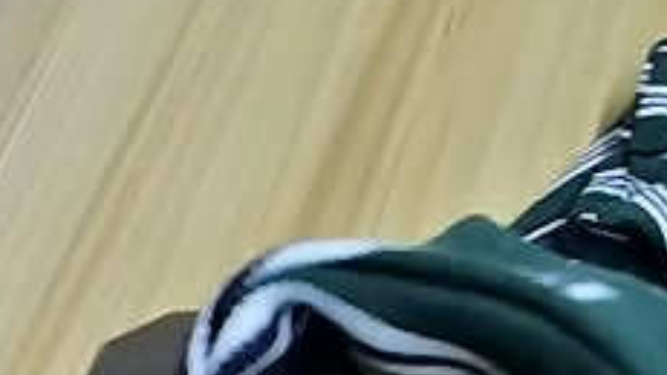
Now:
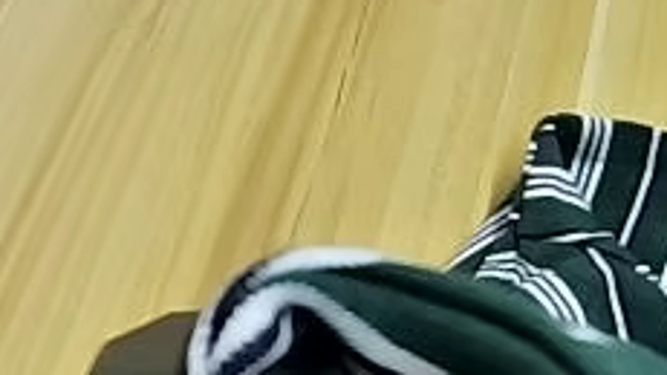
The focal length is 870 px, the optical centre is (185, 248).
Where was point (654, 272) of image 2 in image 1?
out of view
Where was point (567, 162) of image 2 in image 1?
out of view
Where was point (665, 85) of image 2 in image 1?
out of view
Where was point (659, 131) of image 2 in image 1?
out of view
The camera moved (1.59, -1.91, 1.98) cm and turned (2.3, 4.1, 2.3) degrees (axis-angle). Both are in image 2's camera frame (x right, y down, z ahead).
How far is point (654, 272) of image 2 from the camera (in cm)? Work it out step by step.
Match in image 1: out of view, so can't triangulate
Depth ~ 23.5 cm
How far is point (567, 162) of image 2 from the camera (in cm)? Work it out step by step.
Match in image 1: out of view, so can't triangulate
Depth ~ 26.6 cm
